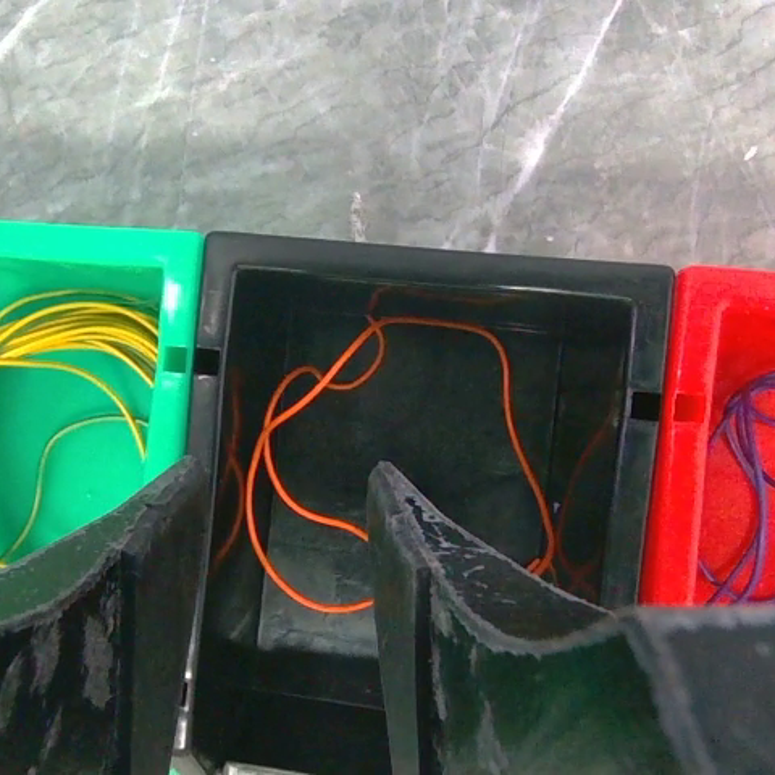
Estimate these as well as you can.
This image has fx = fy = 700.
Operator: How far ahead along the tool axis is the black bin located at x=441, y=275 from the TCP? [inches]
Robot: Roughly 2.1 in
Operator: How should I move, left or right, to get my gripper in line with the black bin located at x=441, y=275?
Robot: Right
